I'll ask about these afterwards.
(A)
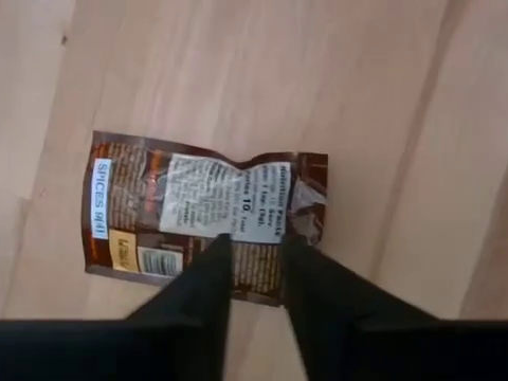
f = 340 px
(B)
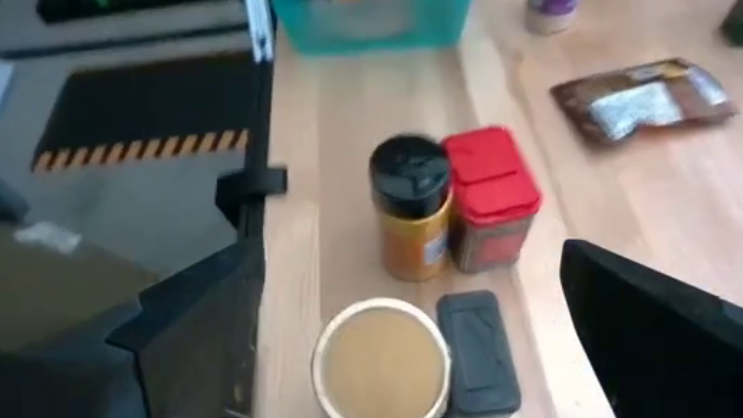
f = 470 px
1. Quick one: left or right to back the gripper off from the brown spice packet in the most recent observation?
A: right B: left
B
